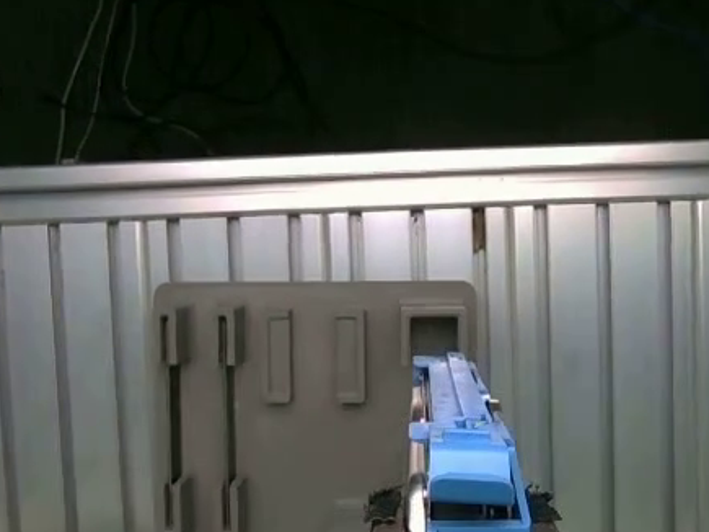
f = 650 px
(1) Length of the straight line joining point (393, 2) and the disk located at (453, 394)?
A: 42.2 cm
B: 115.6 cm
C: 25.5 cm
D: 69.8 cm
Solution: B: 115.6 cm
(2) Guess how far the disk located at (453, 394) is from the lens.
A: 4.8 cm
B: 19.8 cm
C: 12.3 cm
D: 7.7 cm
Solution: B: 19.8 cm
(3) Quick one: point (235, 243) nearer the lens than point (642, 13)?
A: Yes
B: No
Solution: A: Yes
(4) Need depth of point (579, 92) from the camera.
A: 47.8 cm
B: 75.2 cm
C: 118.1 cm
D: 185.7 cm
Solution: C: 118.1 cm
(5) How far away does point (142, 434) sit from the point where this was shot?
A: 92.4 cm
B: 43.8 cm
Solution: B: 43.8 cm
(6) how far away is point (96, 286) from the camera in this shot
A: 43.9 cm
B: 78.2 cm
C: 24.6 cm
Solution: A: 43.9 cm
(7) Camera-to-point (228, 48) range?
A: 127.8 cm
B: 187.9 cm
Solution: A: 127.8 cm
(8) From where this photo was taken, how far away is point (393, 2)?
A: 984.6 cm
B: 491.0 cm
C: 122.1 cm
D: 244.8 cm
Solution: C: 122.1 cm
